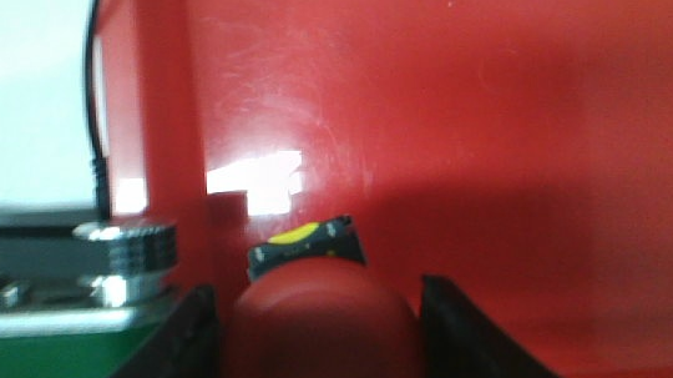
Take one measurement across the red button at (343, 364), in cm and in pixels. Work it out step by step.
True size ≈ 3.4 cm
Endpoints: (222, 364), (424, 364)
Size in the image = 424 - 222 = 202 px
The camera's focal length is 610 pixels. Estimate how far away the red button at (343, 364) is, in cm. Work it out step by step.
Distance from the camera = focal length × true size / size in the image = 610 × 3.4 / 202 = 10.3 cm
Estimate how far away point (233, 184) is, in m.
0.230
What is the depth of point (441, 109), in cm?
22.7
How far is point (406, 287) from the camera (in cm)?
22.8
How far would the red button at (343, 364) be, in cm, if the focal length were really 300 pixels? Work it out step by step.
Distance from the camera = focal length × true size / size in the image = 300 × 3.4 / 202 = 5.0 cm
